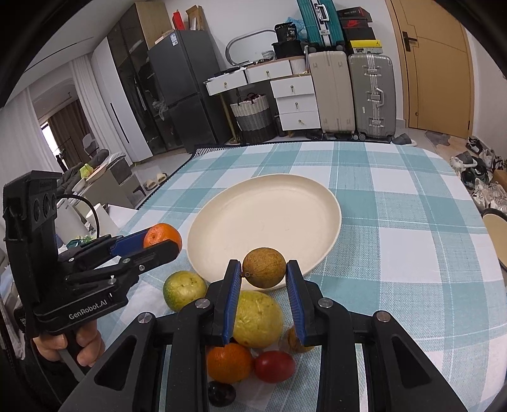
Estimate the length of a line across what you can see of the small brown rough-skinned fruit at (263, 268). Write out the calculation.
Physical size ~ 2.6 cm
Edges: (263, 288), (264, 247)
Size in the image = sqrt((264 - 263)**2 + (288 - 247)**2) = 41 px
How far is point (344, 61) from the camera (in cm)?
110.4
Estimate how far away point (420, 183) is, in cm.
24.7
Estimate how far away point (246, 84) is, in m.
1.486
